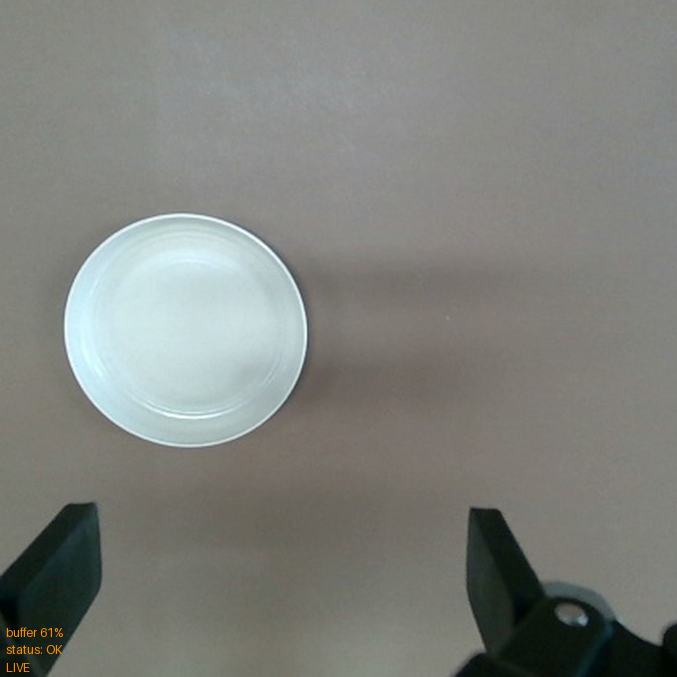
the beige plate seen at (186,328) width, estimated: 19.9 centimeters
